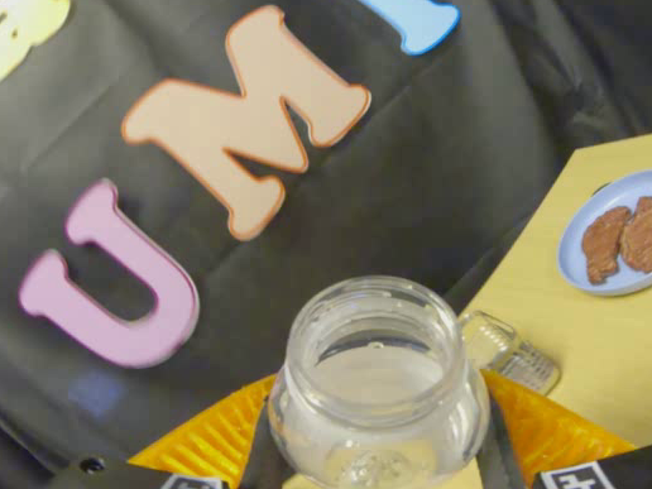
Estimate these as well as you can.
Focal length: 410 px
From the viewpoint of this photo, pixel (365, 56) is 696 mm away.
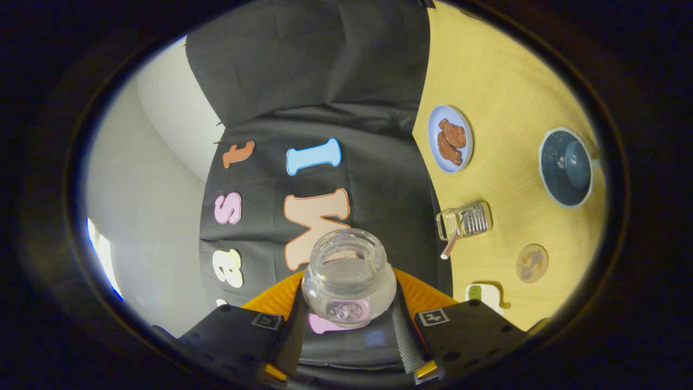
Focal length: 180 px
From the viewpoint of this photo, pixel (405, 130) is 892 mm away.
